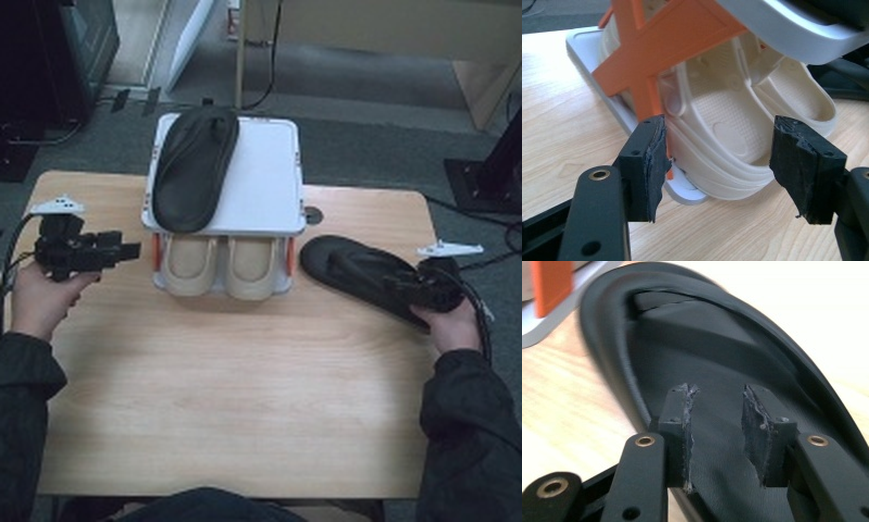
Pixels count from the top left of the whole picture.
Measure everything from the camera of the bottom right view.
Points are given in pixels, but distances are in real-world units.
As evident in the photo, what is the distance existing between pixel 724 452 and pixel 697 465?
0.02 meters

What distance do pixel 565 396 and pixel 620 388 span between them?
0.04m

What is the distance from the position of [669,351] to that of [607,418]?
64 mm

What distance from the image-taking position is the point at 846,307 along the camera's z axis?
18.9 centimetres

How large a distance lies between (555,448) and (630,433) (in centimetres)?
5.1

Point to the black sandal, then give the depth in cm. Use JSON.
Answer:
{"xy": [724, 375], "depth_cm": 16.4}

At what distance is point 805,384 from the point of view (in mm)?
147

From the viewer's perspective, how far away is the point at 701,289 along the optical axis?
0.624ft

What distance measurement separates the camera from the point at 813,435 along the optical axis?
7.2 centimetres

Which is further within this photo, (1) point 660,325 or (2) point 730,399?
(1) point 660,325

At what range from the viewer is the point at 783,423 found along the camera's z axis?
0.240 feet

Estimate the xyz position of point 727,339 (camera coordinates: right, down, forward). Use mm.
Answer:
(24, -38, 174)

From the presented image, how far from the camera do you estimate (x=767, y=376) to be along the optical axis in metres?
0.16

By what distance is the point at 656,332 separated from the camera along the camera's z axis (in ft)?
0.59

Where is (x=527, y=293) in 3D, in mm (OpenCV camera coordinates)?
(-141, -82, 197)

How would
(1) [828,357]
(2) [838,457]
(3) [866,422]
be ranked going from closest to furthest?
(2) [838,457] < (3) [866,422] < (1) [828,357]

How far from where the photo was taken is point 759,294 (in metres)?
0.20

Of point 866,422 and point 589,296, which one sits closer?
point 866,422
